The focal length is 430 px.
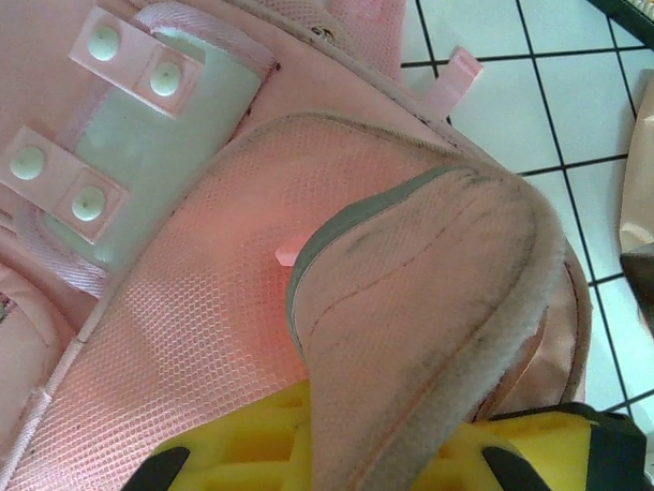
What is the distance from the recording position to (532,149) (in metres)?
0.35

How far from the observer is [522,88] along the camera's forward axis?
358mm

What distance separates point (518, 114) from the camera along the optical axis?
353 millimetres

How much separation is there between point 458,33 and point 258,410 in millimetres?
358

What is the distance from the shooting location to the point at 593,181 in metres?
0.37

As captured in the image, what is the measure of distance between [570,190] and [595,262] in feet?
0.21

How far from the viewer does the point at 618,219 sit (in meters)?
0.37

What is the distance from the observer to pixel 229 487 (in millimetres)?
58

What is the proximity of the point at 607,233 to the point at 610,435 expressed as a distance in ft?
0.92

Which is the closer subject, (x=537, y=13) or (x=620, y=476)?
(x=620, y=476)

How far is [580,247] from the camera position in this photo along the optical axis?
0.35m

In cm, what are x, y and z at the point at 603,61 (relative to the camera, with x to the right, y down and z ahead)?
(25.5, -17.0, 39.0)

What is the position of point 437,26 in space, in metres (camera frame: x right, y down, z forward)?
(0.090, -0.177, 0.341)

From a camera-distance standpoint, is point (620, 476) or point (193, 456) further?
point (620, 476)

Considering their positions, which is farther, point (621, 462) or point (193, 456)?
point (621, 462)

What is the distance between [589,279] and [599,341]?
51 millimetres

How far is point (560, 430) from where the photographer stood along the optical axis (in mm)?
142

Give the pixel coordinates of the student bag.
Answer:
[251,341]
